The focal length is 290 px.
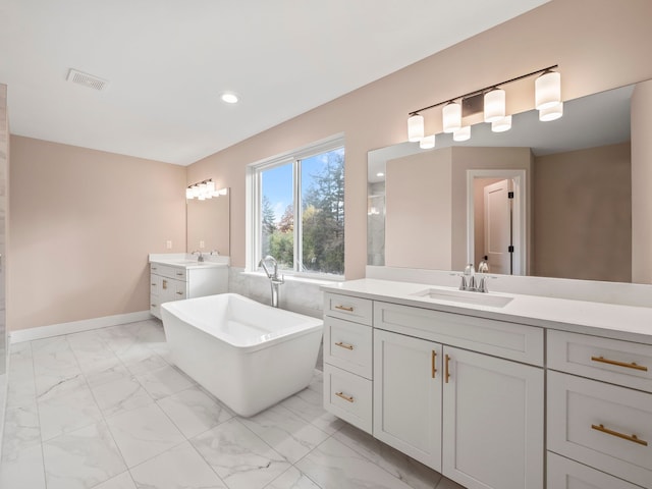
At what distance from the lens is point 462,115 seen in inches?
70.0

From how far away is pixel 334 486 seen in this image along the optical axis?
138cm

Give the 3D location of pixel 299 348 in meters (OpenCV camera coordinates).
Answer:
(-0.19, 0.75, 2.07)

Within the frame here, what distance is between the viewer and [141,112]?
2.78 meters

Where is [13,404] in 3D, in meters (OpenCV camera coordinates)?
(-2.22, 1.14, 2.05)

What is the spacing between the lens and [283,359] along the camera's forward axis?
1995 mm

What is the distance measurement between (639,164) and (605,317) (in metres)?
0.76

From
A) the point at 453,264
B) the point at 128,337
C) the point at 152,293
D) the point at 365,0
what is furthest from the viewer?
the point at 152,293

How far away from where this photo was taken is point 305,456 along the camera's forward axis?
158 cm

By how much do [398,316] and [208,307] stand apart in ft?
7.66

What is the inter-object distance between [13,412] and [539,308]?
3.26 meters

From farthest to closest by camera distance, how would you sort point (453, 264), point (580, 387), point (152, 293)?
point (152, 293), point (453, 264), point (580, 387)

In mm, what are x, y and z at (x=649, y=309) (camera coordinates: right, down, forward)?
(1381, 276, 1230)

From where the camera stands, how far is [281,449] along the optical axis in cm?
164

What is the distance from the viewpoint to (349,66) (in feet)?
6.77

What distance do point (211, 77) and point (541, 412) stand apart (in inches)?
109

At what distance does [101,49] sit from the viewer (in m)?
1.86

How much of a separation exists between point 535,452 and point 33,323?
15.9 feet

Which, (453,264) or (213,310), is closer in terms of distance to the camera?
(453,264)

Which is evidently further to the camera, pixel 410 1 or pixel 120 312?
pixel 120 312

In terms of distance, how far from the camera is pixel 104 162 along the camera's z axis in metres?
3.91

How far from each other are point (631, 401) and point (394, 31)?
6.65 feet
